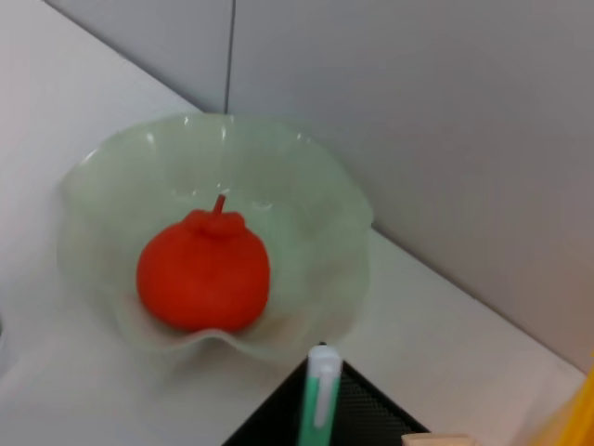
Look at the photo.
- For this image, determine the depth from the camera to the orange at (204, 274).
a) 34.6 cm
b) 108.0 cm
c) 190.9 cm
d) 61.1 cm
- a
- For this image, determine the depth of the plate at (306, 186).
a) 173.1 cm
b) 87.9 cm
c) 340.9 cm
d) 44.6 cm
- d
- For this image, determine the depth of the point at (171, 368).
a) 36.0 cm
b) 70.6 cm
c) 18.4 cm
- a
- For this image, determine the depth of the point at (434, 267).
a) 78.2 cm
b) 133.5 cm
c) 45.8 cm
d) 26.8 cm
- c
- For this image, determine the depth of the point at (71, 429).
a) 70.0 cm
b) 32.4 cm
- b
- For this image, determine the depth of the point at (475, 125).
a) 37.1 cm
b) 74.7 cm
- a
